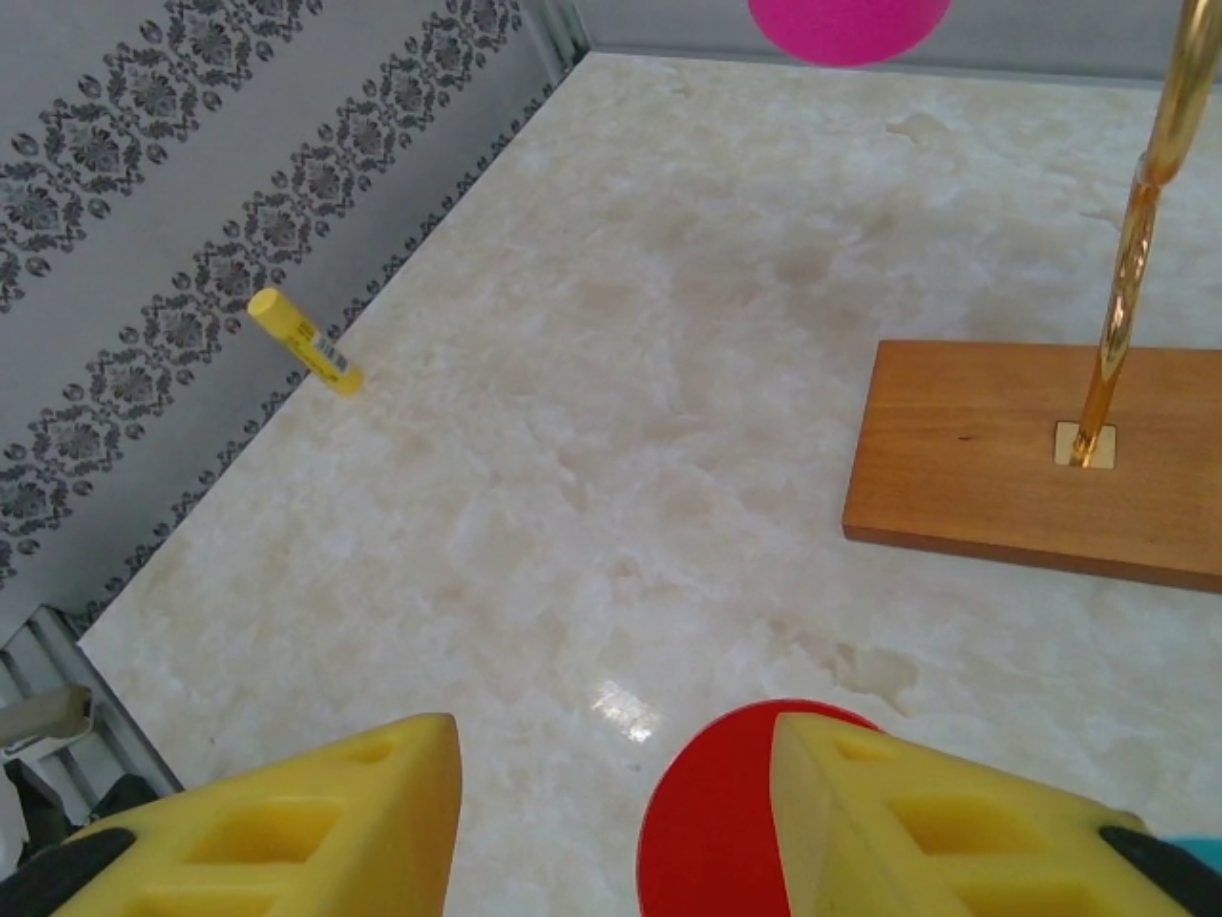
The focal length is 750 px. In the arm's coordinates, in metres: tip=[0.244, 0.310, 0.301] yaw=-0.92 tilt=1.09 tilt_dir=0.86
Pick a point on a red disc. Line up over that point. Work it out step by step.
Red disc: pixel (716, 831)
Where the gripper would land: (859, 905)
Offset right in the image ~ -0.020 m
Offset up in the image ~ 0.009 m
Image right, in the arm's axes = (cos(yaw), sin(yaw)) = (cos(-0.92), sin(-0.92)) = (0.606, -0.796)
Image up, in the arm's axes = (-sin(yaw), cos(yaw)) = (0.796, 0.606)
Move = offset right * image right + offset up * image up = -0.020 * (0.606, -0.796) + 0.009 * (0.796, 0.606) = (-0.005, 0.021) m
Goal = tip + move = (0.244, 0.310) + (-0.005, 0.021) = (0.239, 0.331) m
Distance to move = sqrt((-0.005)**2 + 0.021**2) = 0.022 m
Lined up already (within 0.02 m)? 0.022 >= 0.02, so no
